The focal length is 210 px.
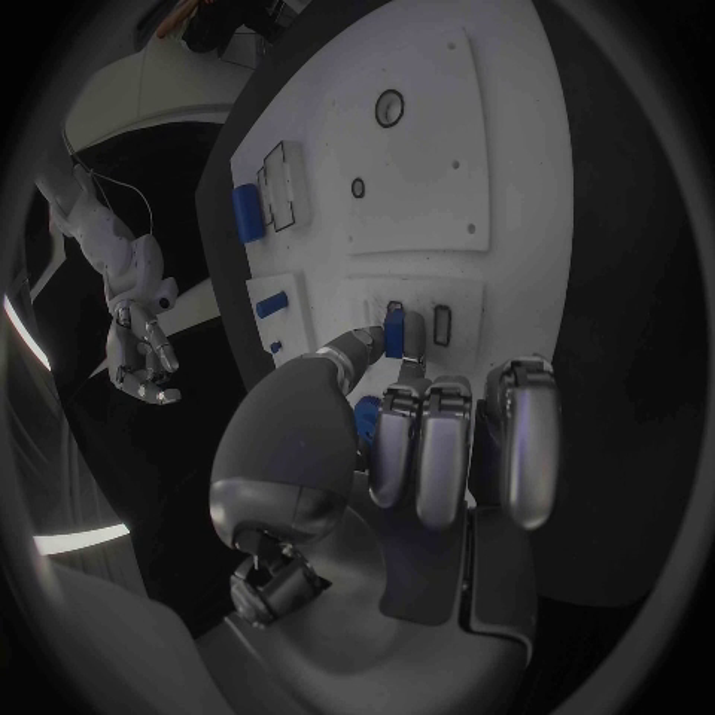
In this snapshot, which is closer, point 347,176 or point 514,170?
point 514,170

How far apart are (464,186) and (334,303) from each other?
0.15 metres

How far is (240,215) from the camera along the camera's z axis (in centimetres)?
20.2

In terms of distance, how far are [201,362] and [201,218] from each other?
110.8 cm

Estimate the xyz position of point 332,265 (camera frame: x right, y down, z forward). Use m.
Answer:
(-0.027, -0.071, 0.183)

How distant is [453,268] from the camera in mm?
118

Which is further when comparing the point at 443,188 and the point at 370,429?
the point at 370,429

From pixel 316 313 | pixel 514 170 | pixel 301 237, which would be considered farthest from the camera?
pixel 316 313

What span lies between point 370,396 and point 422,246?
0.14 metres

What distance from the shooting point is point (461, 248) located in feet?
0.34

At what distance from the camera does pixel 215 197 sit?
322 mm

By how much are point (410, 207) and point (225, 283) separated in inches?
19.61

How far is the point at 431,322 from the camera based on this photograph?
13.5 centimetres

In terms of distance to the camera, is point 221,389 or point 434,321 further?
point 221,389

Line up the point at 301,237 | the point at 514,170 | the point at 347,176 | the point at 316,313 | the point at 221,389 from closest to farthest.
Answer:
the point at 514,170
the point at 347,176
the point at 301,237
the point at 316,313
the point at 221,389

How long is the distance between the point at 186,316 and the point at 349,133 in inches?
63.30

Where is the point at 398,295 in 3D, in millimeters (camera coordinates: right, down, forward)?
(27, -38, 144)

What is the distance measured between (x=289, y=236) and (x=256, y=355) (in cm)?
31.3

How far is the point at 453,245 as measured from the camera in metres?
0.10

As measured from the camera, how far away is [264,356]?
418 mm

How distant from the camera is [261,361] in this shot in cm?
44.2

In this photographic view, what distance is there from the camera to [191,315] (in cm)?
115.8

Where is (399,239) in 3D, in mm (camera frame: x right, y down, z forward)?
(26, -65, 125)
